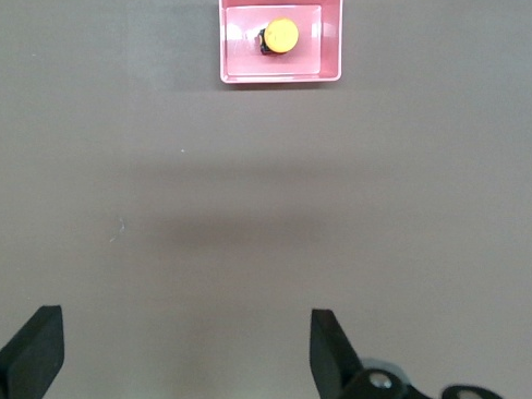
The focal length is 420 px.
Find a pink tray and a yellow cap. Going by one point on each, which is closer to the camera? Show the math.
Pink tray: at (249, 7), depth ≈ 55.0 cm
Yellow cap: at (282, 31), depth ≈ 48.3 cm
Comparison: 48.3 < 55.0
Closer: yellow cap
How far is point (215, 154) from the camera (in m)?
0.590
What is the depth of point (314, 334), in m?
0.139
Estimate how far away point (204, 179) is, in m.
0.596
